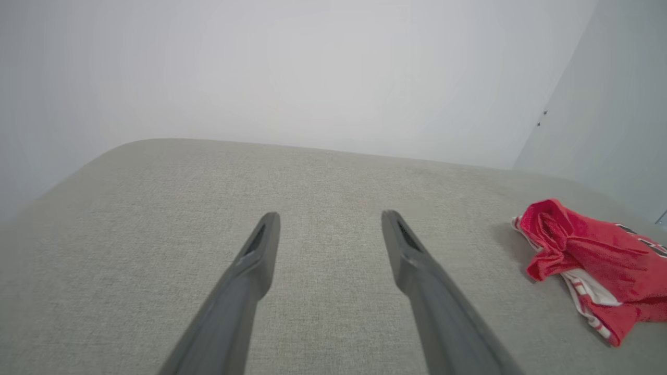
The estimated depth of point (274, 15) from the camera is 541 millimeters.
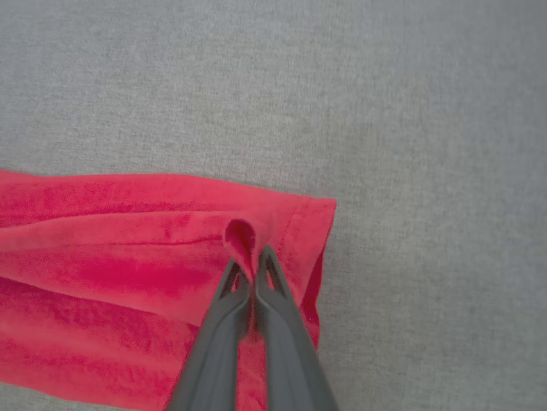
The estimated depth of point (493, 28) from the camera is 202 millimeters.
